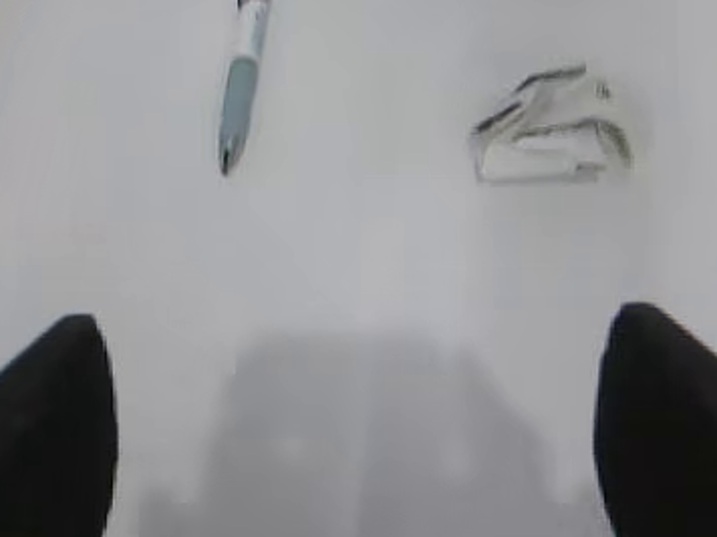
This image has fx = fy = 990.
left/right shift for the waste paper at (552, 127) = right: 8.0cm
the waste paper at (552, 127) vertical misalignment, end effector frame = down: 6.9cm
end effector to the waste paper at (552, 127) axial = 25.5cm
